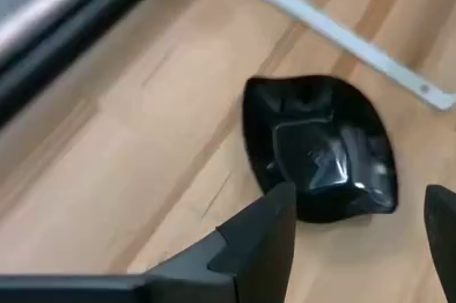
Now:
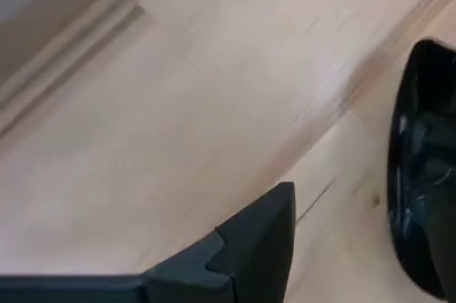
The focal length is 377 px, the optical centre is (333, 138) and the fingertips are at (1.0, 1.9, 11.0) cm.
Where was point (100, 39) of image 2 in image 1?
[74, 129]
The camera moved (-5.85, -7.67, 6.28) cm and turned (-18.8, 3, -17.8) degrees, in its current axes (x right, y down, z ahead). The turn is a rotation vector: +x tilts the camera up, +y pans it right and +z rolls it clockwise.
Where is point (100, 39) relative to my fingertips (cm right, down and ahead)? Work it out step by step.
Same point in image 1: (74, 129)
Lens distortion: small
With the camera's turn undone = (74, 129) rotated by (18.8, -3, 17.8) degrees = (53, -99)
Parallax in y = -99 - 39 = -138 px
Pixels from centre = -99 - 138 = -237 px
Depth = (focal length · move down - pixels from centre · move ahead) / parallax = (377 · (-7.67) - (-237) · 6.28) / (-138) = (-2891.59 - (-1488.36)) / (-138) = -1403.23 / (-138) = 10.2 cm
Right of the camera = (x - centre x) · depth / focal length = (100 - 333) · 10.2 / 377 = -6.3 cm
Down from the camera = (y - centre y) · depth / focal length = (39 - 138) · 10.2 / 377 = -2.7 cm
Offset = (right, down, depth) - fingertips = (-6.3, -2.7, 10.2) - (1.0, 1.9, 11.0) = (-7.3, -4.6, -0.8) cm
Would closing now pinch that exact spot? no
